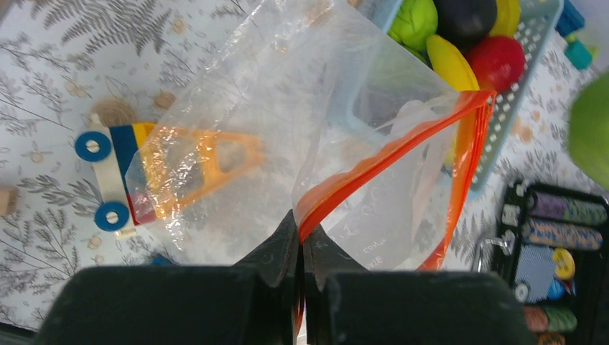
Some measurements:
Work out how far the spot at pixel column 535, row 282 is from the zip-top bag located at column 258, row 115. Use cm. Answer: They're about 52.0cm apart.
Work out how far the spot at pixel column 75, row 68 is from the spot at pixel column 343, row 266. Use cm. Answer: They're about 35.2cm apart.
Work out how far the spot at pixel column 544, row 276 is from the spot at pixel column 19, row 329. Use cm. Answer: They're about 71.6cm apart.
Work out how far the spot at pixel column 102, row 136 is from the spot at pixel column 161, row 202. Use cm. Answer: They're about 8.3cm apart.
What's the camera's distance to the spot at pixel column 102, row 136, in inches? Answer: About 10.5in.
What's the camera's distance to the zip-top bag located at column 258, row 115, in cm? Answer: 36.6cm or so.
